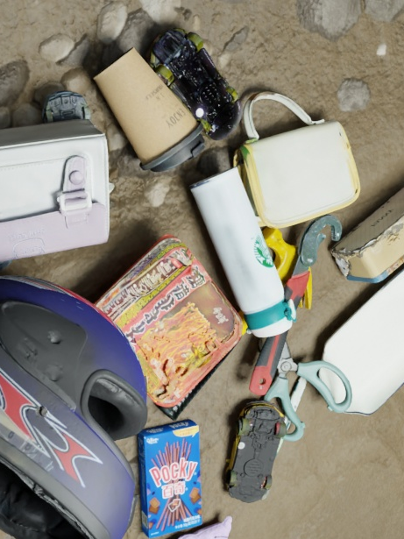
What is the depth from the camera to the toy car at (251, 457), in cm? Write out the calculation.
Edges: (267, 401), (241, 501)
Real size across the line of sight ~ 15.1 cm
Size in the image = sqrt((267 - 241)**2 + (501 - 401)**2) = 103 px
Focal length ~ 800 px
Depth = focal length * real size / size in the image = 800 * 15.1 / 103 = 117.3 cm
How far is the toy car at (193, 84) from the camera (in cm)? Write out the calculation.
Edges: (160, 34), (235, 127)
Real size across the line of sight ~ 15.1 cm
Size in the image = sqrt((235 - 160)**2 + (127 - 34)**2) = 119 px
Depth = focal length * real size / size in the image = 800 * 15.1 / 119 = 101.5 cm
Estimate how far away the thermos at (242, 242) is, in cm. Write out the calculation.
Edges: (211, 176), (278, 335)
Real size across the line of sight ~ 22.5 cm
Size in the image = sqrt((278 - 211)**2 + (335 - 176)**2) = 173 px
Depth = focal length * real size / size in the image = 800 * 22.5 / 173 = 104.0 cm
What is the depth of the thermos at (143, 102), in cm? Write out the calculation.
Edges: (121, 56), (181, 163)
Real size across the line of sight ~ 14.9 cm
Size in the image = sqrt((181 - 121)**2 + (163 - 56)**2) = 123 px
Depth = focal length * real size / size in the image = 800 * 14.9 / 123 = 96.9 cm
